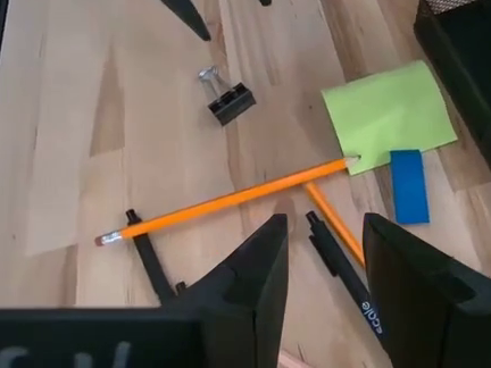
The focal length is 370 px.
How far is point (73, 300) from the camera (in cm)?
25.2
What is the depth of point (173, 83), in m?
0.309
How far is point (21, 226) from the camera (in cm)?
28.2
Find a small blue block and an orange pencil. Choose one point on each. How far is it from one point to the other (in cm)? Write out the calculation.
Small blue block: pixel (408, 186), depth ≈ 23.4 cm
Orange pencil: pixel (232, 200), depth ≈ 24.8 cm
Offset in the image plane ≈ 11.4 cm
Depth offset = 24.8 − 23.4 = 1.4 cm
Total distance = √(offset in the image plane² + depth offset²) = √(11.4² + 1.4²) = 11.5 cm
